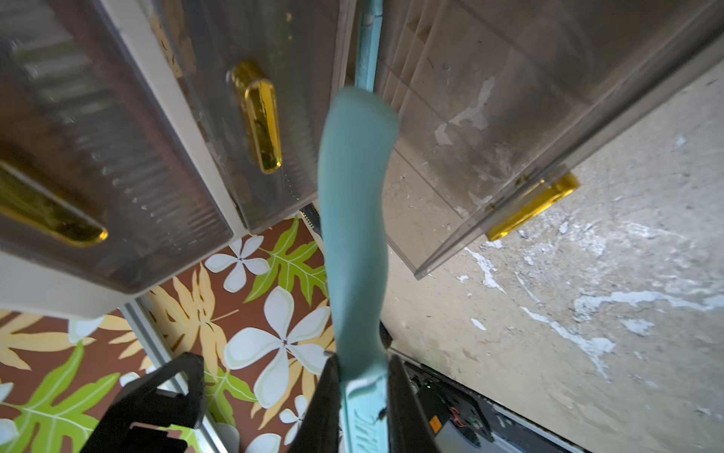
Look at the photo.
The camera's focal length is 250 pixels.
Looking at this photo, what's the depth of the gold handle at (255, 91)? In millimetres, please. 92 millimetres.
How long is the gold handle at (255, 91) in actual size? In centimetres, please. 4.7 centimetres.
